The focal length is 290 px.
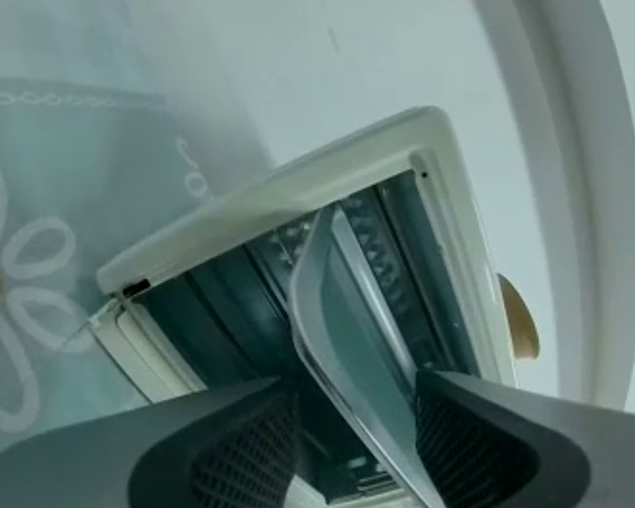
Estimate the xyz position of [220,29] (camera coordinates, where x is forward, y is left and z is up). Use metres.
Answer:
(0.426, 0.186, 0.387)

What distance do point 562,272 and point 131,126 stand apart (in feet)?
2.764

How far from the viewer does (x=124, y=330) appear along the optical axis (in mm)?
178

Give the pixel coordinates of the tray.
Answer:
(356, 312)

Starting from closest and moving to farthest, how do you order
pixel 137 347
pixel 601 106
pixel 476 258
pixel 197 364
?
pixel 476 258, pixel 137 347, pixel 197 364, pixel 601 106

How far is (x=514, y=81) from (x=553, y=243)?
1.182 feet

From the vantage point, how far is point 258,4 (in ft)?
1.335

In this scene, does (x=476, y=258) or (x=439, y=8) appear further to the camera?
(x=439, y=8)

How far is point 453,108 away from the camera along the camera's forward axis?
0.444 meters

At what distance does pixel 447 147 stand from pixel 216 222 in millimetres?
129

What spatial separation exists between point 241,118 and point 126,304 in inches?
15.67

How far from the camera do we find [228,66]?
0.448 m

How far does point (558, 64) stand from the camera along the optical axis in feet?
1.257

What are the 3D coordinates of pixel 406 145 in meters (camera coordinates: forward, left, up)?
(0.134, -0.044, 0.054)

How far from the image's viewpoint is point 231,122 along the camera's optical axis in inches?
18.91

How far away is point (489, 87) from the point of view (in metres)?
0.422

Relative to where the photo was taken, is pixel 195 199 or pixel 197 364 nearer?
pixel 197 364

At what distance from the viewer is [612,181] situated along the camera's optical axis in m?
0.388
